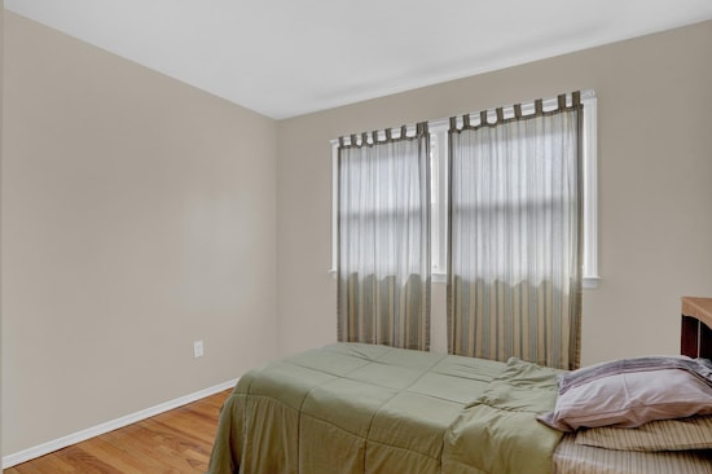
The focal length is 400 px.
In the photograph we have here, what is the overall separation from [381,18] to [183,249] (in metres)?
2.19

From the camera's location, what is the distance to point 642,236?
2378 mm

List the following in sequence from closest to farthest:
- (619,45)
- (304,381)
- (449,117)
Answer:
(304,381) < (619,45) < (449,117)

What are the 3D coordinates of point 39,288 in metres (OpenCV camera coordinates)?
(-1.85, 0.30, 2.38)

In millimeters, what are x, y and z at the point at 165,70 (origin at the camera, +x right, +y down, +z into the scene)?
(-1395, -1214, 3004)

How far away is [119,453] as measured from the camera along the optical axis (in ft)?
7.76

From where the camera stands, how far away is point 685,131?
7.46ft

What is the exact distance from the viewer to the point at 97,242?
2649mm

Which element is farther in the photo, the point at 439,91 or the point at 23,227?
the point at 439,91

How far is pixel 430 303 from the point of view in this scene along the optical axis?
10.1 ft

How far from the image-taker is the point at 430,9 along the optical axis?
2.20 metres

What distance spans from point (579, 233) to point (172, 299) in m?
2.92

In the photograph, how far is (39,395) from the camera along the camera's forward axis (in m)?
2.37

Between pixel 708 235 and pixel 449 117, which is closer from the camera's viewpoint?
pixel 708 235

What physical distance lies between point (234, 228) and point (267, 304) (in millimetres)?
825

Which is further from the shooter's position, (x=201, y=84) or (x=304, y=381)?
(x=201, y=84)

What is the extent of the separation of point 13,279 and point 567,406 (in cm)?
284

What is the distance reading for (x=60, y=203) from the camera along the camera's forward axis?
8.11 feet

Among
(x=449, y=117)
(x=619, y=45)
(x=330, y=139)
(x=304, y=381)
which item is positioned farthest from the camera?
(x=330, y=139)

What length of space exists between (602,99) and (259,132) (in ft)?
9.23

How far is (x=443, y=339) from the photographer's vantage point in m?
3.04

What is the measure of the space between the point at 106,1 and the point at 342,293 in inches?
97.3

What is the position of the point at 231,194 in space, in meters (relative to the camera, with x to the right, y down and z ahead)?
(-1.09, -0.37, 3.56)
